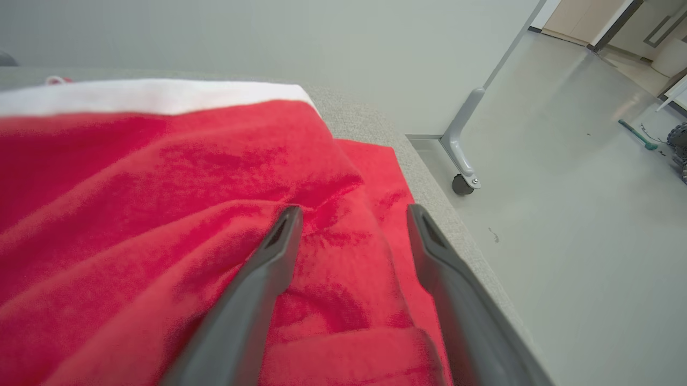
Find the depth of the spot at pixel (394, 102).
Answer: 67.1 cm
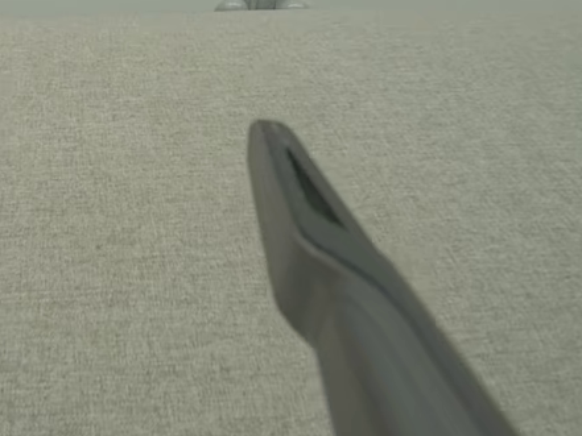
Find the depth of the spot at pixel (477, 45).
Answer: 41.2 cm
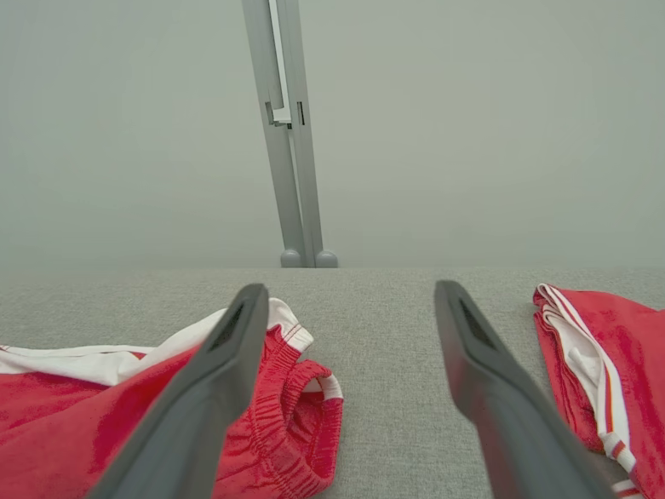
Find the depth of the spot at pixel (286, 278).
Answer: 45.7 cm
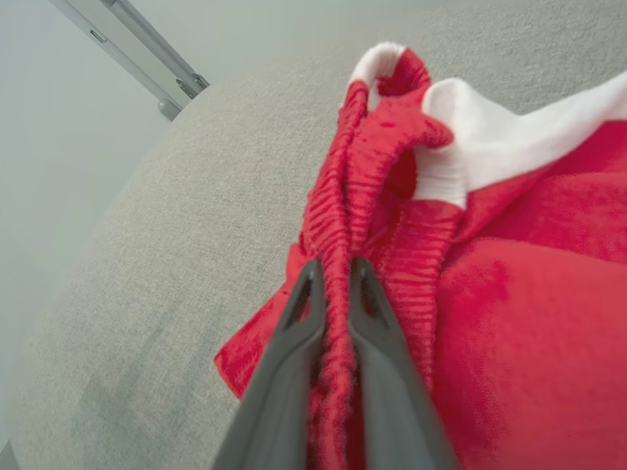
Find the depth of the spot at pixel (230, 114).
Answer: 40.9 cm
